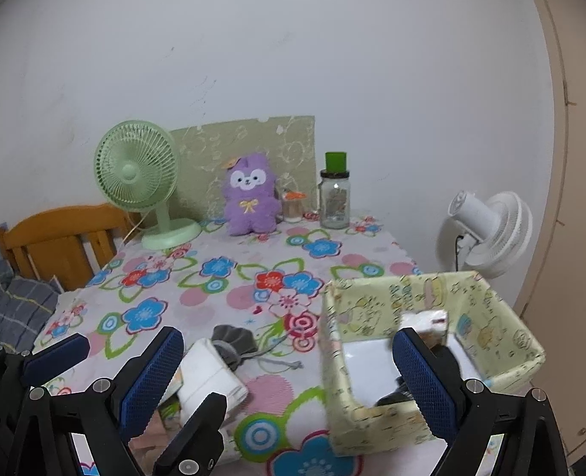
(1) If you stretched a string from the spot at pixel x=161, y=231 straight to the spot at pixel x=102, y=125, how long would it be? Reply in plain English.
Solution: Roughly 435 millimeters in a straight line.
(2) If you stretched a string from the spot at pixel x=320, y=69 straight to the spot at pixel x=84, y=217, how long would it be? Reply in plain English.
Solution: Roughly 895 millimeters in a straight line.
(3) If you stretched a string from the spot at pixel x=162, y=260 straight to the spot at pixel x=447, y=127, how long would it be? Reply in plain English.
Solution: Roughly 916 millimeters in a straight line.
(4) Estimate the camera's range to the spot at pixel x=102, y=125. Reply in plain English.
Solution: Close to 626 millimeters.
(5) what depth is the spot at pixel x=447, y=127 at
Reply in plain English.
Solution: The camera is 694 millimeters from the spot at pixel x=447, y=127.
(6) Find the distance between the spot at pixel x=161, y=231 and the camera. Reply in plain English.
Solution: Maybe 654 millimeters.
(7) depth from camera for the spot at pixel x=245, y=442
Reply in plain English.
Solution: 195 millimeters or so.
